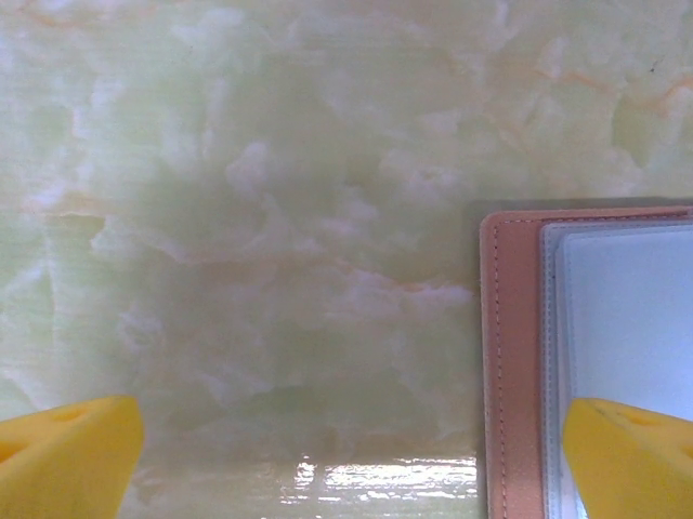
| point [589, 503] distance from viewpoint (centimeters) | 8.5 |
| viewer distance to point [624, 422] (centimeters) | 7.6 |
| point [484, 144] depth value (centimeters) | 12.0 |
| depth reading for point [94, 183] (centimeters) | 11.4 |
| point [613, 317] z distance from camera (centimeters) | 11.8 |
